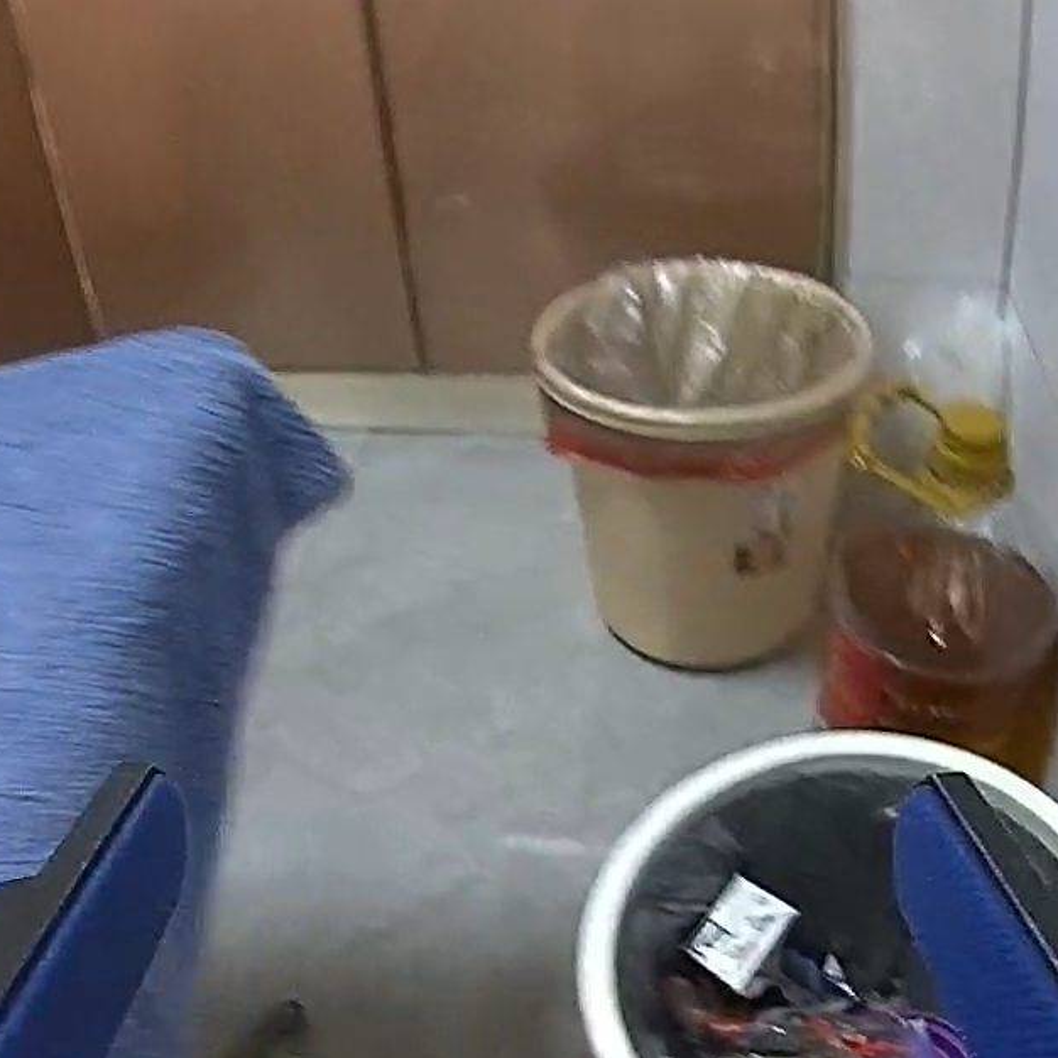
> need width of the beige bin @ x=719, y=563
234 millimeters
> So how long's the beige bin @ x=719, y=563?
362 millimeters
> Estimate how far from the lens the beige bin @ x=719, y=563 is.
825 millimeters
